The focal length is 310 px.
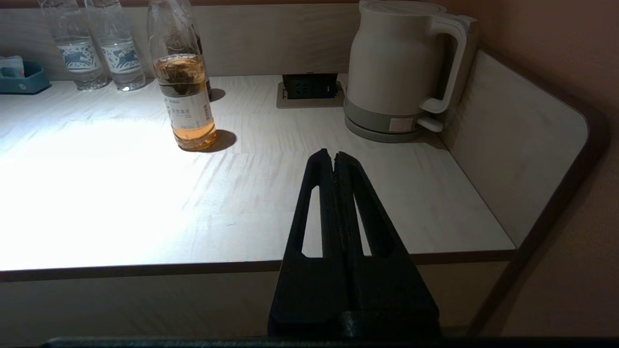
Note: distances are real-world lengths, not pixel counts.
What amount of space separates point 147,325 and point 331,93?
494 millimetres

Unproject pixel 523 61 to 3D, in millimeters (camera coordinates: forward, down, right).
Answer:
(340, -124, 230)

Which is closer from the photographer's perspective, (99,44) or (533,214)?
(533,214)

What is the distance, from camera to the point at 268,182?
425 millimetres

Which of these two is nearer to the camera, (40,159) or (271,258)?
(271,258)

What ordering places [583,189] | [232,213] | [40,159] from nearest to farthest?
1. [583,189]
2. [232,213]
3. [40,159]

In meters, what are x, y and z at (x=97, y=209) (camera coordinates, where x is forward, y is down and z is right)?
(0.384, 0.043, -0.264)

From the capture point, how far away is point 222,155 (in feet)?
1.556

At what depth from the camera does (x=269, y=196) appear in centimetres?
40.2

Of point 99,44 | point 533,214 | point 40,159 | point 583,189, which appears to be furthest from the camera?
point 99,44

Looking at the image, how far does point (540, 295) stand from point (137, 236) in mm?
445

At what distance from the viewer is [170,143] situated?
503mm

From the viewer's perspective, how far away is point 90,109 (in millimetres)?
601

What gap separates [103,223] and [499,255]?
44.6cm

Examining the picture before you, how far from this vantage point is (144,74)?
0.687 meters

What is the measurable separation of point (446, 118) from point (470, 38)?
0.116 metres

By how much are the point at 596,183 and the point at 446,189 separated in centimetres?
16.0

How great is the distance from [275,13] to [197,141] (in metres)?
0.349

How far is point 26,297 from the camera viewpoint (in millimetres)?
329

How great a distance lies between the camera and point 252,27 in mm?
666

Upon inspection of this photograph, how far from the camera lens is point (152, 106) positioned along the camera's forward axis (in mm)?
611

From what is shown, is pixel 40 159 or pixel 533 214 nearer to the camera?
pixel 533 214

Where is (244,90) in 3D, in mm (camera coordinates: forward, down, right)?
(667, -180, -143)
